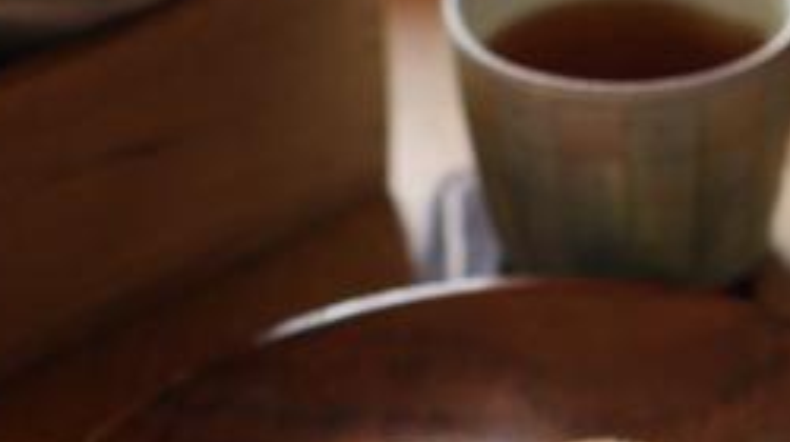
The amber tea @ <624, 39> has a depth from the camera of 69.3 cm.
